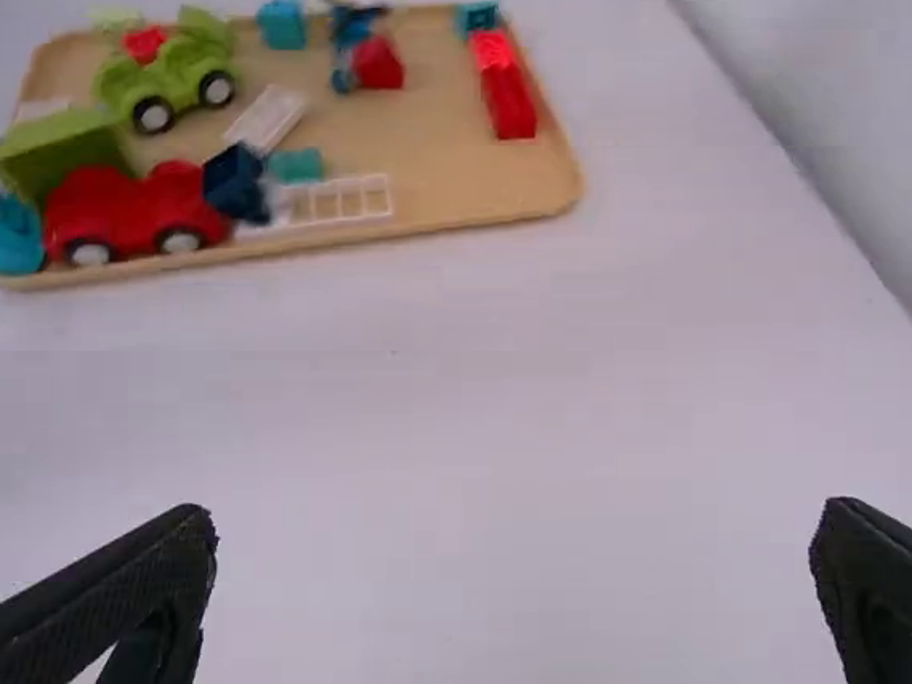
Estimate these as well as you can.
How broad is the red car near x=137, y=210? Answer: I'd put it at 4.7 cm.
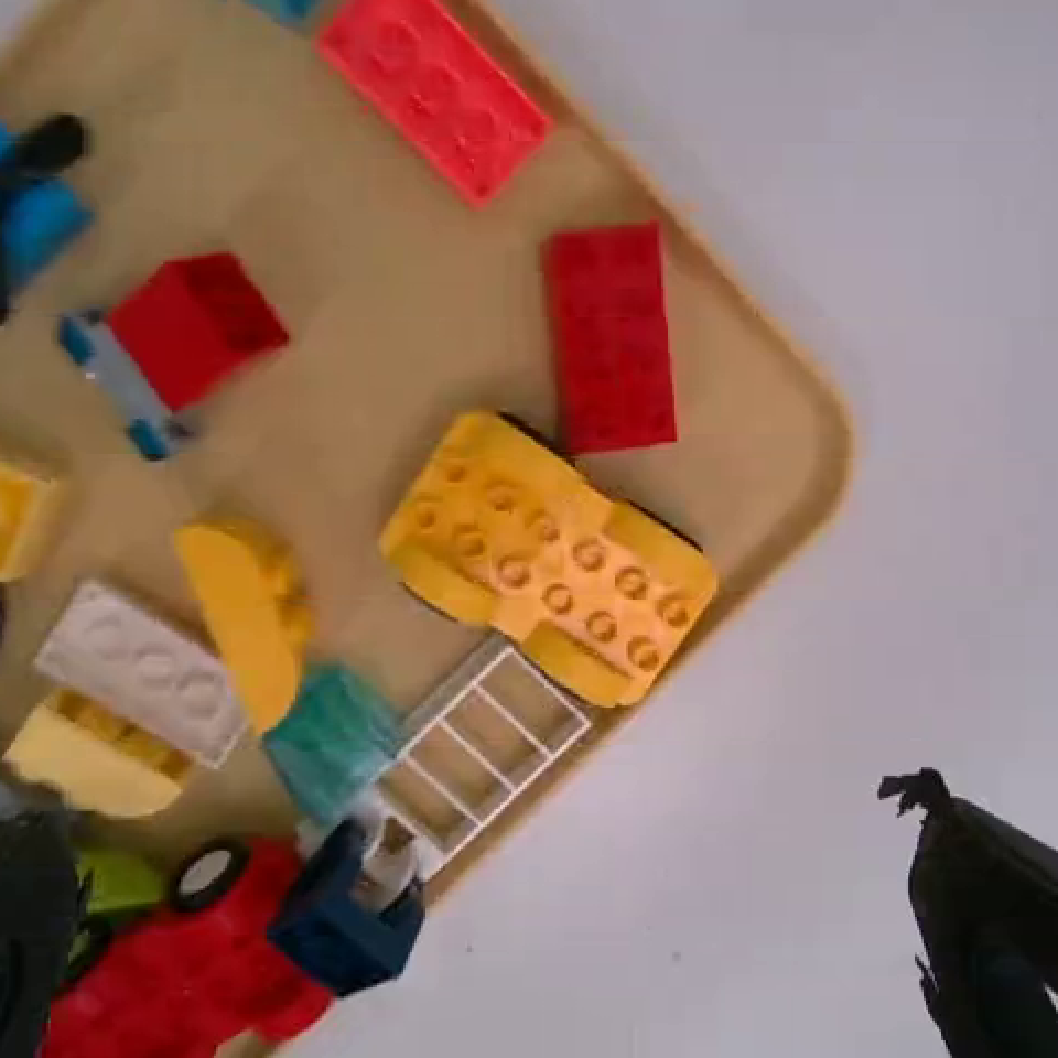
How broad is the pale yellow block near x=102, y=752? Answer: I'd put it at 2.6 cm.
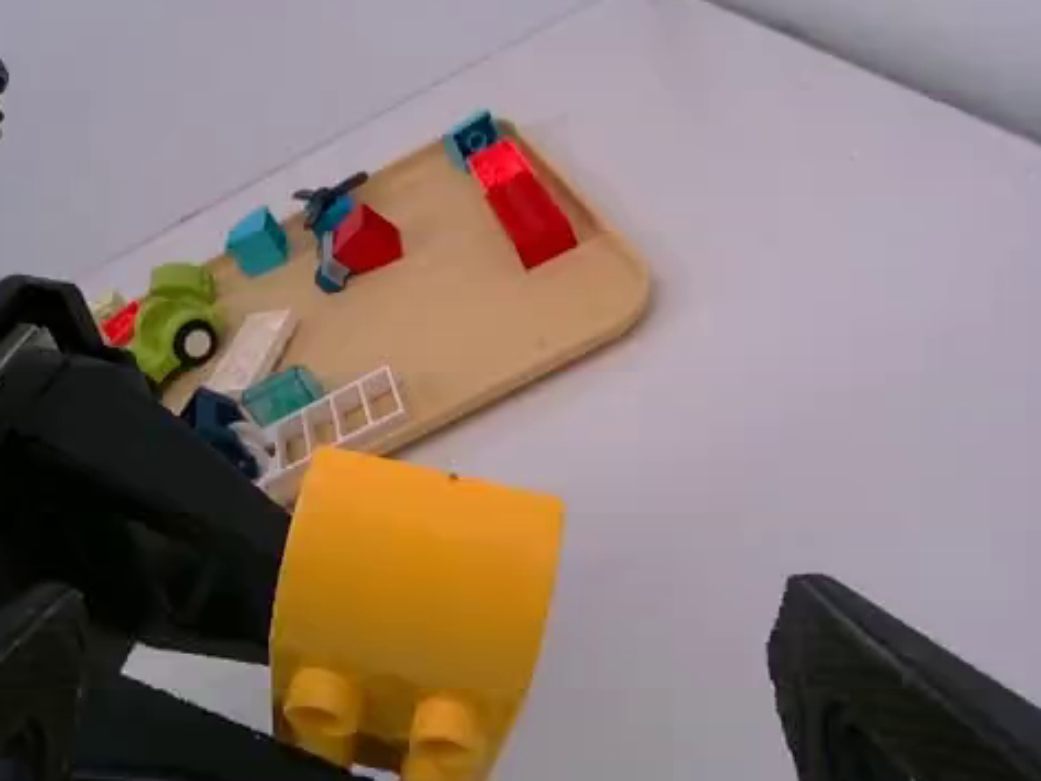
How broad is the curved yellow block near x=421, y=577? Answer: I'd put it at 3.1 cm.
